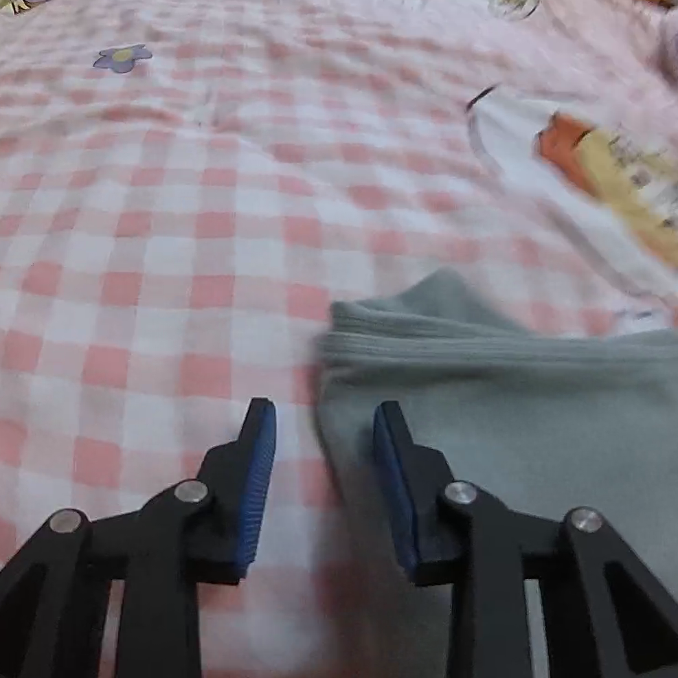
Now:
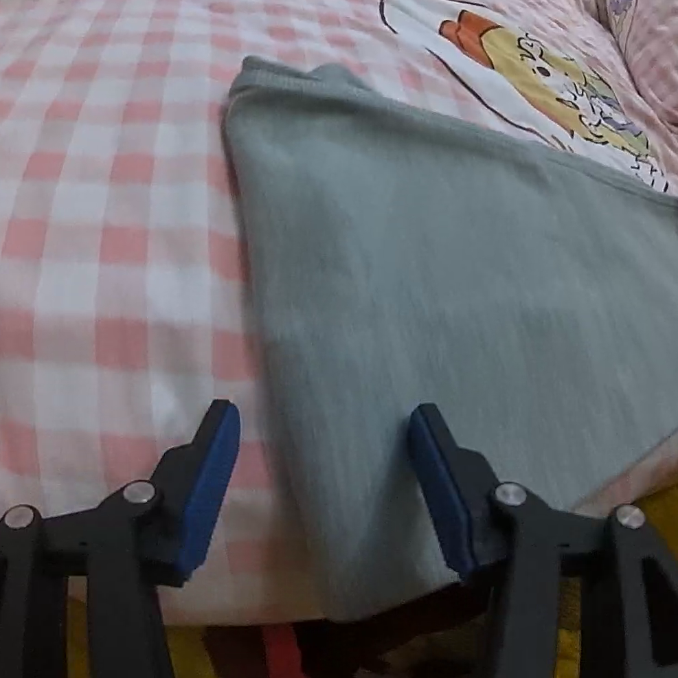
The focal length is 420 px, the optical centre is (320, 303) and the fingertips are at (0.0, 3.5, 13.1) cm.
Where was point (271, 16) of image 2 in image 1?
[351, 164]
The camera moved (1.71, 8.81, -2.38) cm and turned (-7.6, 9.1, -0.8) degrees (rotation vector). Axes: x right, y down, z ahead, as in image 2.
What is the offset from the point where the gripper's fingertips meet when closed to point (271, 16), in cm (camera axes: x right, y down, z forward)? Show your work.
Same point in image 1: (351, 164)
Lens distortion: too large to triangulate
Estimated depth ≈ 23.2 cm
Right of the camera ≈ -3.3 cm
Down from the camera ≈ -19.2 cm
From the fingertips = (right, down, depth) − fingertips = (-3.3, -19.2, 23.2) − (0.0, 3.5, 13.1) = (-3.3, -22.7, 10.1) cm
Between the fingers? no
